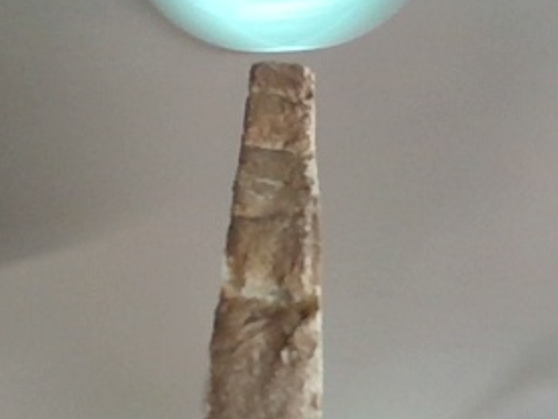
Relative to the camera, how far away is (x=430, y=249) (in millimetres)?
711

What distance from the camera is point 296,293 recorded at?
0.14 metres

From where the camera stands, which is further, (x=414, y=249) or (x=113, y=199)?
(x=414, y=249)

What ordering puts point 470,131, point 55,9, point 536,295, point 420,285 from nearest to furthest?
point 55,9, point 470,131, point 420,285, point 536,295

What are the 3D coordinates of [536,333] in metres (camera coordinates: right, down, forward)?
(0.278, 0.134, 0.819)

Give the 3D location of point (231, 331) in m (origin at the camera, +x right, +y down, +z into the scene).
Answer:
(-0.008, 0.021, 0.135)

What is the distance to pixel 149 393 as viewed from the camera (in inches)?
26.01

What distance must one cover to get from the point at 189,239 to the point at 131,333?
0.09 meters

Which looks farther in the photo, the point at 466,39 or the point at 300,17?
the point at 466,39

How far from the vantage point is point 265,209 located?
0.15m

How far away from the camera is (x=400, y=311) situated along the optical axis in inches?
28.77

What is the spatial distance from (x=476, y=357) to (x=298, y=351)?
71.1 cm

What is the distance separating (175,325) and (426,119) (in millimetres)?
269

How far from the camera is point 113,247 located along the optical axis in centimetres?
59.0

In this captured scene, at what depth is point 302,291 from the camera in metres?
0.14

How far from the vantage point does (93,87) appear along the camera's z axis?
1.752 ft

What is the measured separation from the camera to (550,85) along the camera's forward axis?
0.68 meters

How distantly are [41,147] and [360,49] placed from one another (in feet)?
0.80

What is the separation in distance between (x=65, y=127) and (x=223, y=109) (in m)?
0.11

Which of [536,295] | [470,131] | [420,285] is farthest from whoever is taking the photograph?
[536,295]

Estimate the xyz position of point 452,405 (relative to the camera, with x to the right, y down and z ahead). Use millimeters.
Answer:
(186, 211, 818)

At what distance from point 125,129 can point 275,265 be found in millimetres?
433

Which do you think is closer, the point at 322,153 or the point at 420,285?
the point at 322,153
